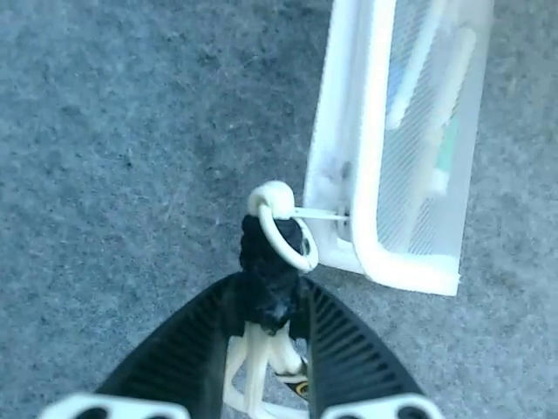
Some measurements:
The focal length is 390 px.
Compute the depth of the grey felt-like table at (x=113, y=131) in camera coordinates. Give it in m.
0.195
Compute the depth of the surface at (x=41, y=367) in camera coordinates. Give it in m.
0.180
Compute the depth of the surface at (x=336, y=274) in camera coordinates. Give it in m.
0.212
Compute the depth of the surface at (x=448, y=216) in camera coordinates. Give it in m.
0.226
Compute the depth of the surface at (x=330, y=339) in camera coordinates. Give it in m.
0.097
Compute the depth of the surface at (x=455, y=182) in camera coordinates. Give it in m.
0.230
